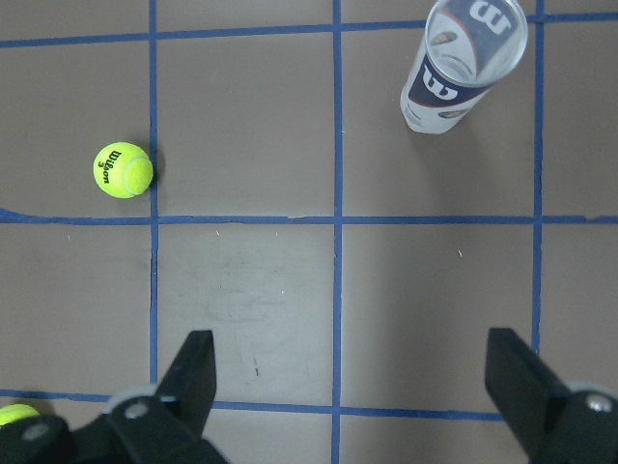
Question: What's the depth of the surface at (428, 68) in this frame (inches)? Answer in JSON.
Answer: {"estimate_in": 14.4}

Question: How far does the surface at (79, 131) sit from the surface at (303, 424) (inches)? Answer in JSON.
Answer: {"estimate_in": 18.9}

Question: Is the gap between the camera and the surface at (374, 142) smaller than 30 inches? Answer in JSON.
Answer: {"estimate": true}

Question: Depth of the surface at (524, 37) from the viewer (inches)? Answer in JSON.
Answer: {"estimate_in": 13.0}

Question: The surface at (79, 131) — depth (inches)? Answer in JSON.
Answer: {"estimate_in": 23.4}

Question: How far back from the lens is the surface at (386, 264) (inches)? Answer in JSON.
Answer: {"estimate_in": 22.0}

Question: What distance separates the surface at (303, 424) from the camera (inches)? Answer in JSON.
Answer: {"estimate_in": 22.5}

